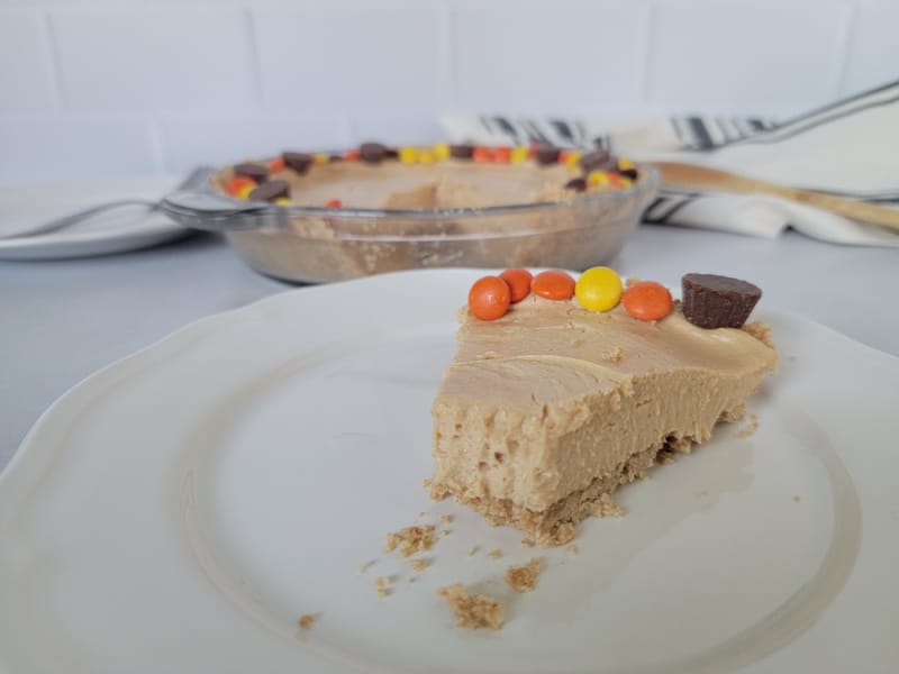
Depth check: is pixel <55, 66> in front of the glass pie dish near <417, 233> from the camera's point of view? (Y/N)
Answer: N
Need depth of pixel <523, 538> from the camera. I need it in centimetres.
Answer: 37.0 centimetres
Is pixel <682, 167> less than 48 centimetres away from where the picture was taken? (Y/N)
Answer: N
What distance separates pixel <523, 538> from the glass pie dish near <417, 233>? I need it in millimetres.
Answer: 208 millimetres
